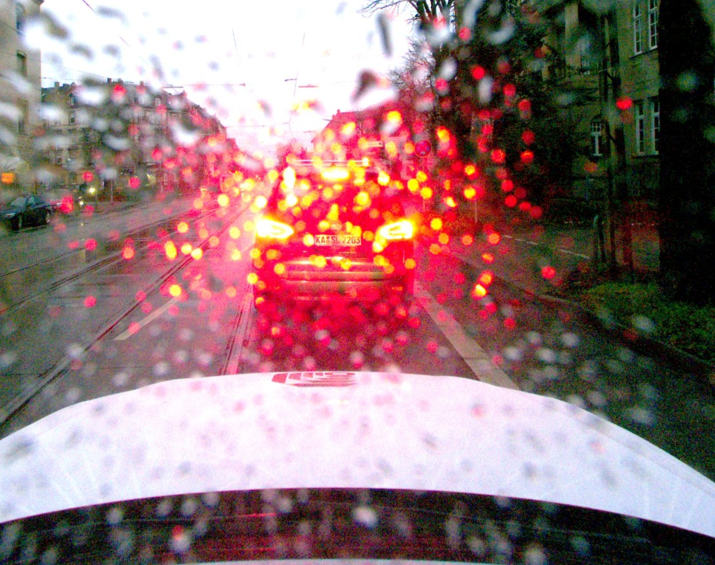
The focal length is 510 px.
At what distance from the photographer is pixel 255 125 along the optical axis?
36438 mm

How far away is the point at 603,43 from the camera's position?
6.47m

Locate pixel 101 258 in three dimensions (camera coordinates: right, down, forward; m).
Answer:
(-5.42, -0.50, 10.38)

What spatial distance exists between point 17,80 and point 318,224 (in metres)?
36.7

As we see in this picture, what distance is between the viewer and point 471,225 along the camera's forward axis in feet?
47.5

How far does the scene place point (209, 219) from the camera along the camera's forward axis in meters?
45.8

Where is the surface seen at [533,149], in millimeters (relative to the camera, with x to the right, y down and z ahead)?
(5559, -4255, 16375)

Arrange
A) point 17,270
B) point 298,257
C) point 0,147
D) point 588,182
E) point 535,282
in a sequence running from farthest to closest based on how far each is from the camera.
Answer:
point 0,147, point 588,182, point 17,270, point 535,282, point 298,257

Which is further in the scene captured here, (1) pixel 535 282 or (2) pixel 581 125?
(2) pixel 581 125

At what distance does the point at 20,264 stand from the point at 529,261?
988 centimetres

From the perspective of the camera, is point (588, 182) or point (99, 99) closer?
point (588, 182)

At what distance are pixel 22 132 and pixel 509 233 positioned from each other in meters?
33.2

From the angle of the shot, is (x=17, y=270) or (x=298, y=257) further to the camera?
(x=17, y=270)

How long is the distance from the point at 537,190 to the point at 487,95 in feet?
14.7

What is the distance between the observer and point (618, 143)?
6806 mm

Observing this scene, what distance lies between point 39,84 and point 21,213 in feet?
66.4

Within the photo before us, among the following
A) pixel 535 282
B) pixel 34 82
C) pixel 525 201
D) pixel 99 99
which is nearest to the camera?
pixel 535 282

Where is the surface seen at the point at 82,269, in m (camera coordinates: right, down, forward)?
(-5.13, -0.23, 9.12)

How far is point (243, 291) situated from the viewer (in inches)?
207

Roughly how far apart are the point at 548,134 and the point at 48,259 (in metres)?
14.7

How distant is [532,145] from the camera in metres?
16.3

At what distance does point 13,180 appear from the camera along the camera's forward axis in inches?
1244

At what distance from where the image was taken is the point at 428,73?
14.0m
